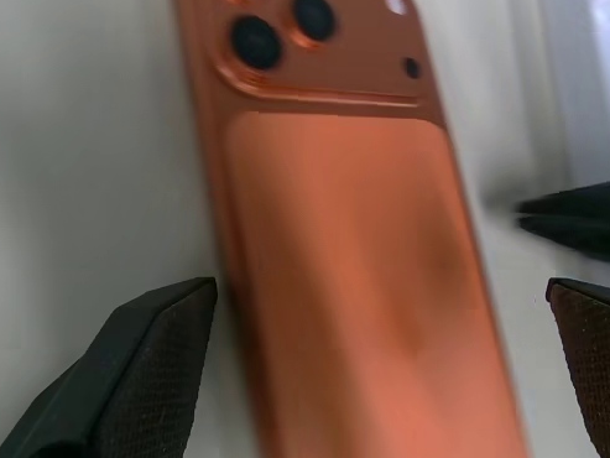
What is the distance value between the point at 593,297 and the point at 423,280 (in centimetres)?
4.3

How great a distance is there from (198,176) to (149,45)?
0.097 feet

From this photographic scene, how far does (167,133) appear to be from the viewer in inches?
4.11

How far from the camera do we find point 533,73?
0.636ft

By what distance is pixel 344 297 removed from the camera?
0.104m

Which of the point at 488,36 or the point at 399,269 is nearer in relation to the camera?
the point at 399,269

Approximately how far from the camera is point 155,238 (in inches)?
3.87

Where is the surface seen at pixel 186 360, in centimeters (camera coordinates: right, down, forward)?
(-2.0, 2.2, 8.2)

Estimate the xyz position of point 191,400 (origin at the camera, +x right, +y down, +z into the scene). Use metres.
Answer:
(-0.019, 0.029, 0.083)

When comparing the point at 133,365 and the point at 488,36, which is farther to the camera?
the point at 488,36

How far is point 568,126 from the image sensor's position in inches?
7.71

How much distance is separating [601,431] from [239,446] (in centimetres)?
6.7

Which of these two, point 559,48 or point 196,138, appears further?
point 559,48

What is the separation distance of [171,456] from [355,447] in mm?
39

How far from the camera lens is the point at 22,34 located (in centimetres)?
9.5

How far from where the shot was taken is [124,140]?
10.0 centimetres

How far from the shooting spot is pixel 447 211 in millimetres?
130

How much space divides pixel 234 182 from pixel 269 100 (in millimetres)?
21

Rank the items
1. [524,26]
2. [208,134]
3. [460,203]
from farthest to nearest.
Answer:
[524,26] > [460,203] > [208,134]

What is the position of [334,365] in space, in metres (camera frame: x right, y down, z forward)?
(0.006, 0.028, 0.098)

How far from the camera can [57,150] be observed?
9.3 centimetres

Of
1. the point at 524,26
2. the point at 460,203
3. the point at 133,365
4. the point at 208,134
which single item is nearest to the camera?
the point at 133,365

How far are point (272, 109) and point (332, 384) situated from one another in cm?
5.8
